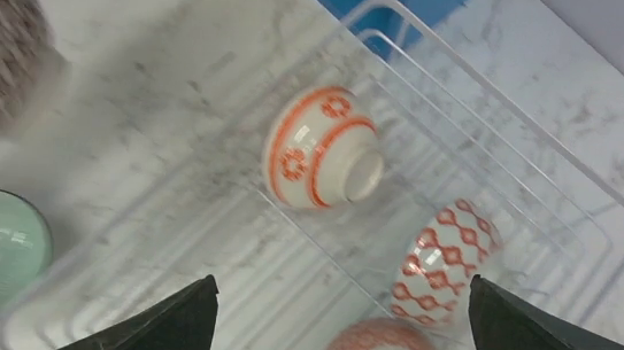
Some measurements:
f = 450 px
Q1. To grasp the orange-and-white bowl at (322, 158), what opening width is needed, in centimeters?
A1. 9.1

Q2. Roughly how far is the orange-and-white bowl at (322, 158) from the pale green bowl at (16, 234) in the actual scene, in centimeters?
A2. 27.6

